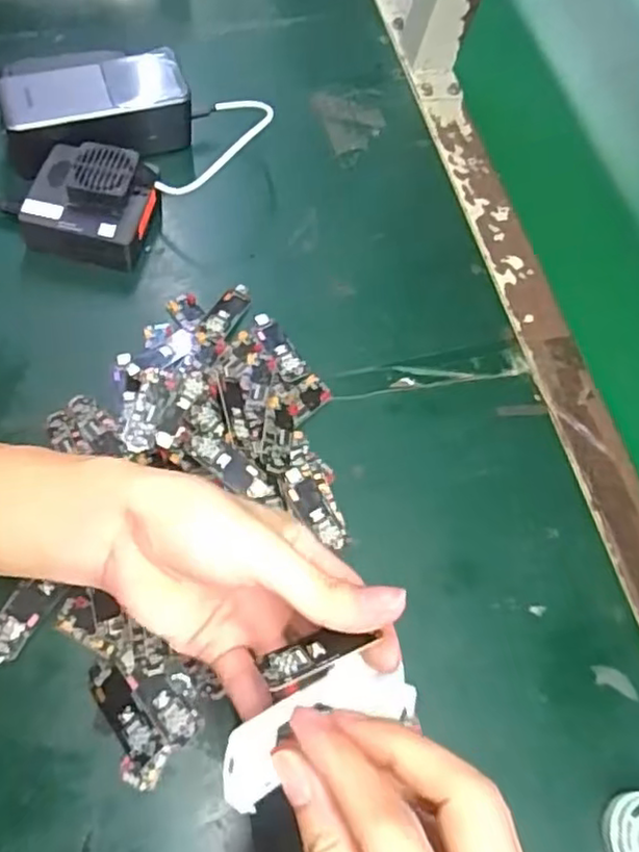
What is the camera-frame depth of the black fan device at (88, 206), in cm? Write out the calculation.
Opposite edges: (29, 188), (156, 220)
Actual span parallel to the image plane ~ 8.9 cm
Span in the image = sqrt((156 - 29)**2 + (220 - 188)**2) = 131 px
Focal length ~ 670 px
Distance = focal length * actual span / span in the image = 670 * 8.9 / 131 = 45.5 cm
